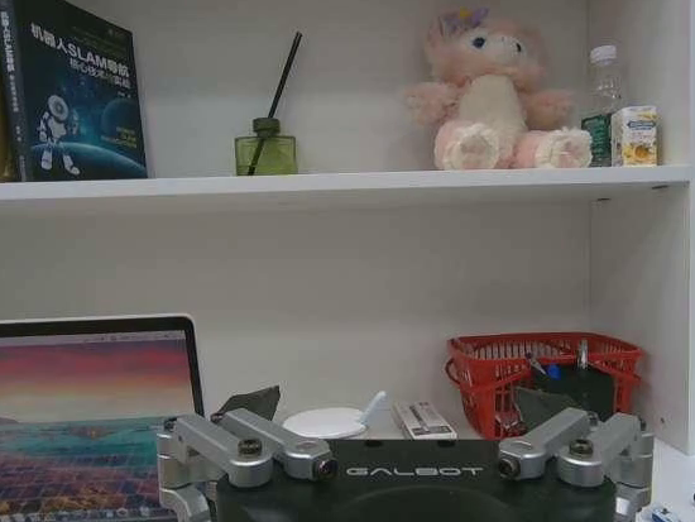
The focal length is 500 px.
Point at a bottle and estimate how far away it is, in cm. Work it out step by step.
Pixel: (276, 159)
Edge pixels: (235, 146), (295, 146)
Size in pixels = 295 - 235 = 60 px
Real size ≈ 8.9 cm
Depth = focal length · real size / size in pixels = 500 · 8.9 / 60 = 74.2 cm
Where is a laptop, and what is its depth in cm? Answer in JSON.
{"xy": [73, 393], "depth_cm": 40.0}
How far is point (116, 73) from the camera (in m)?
0.709
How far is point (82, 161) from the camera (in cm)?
64.1
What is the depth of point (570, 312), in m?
0.820
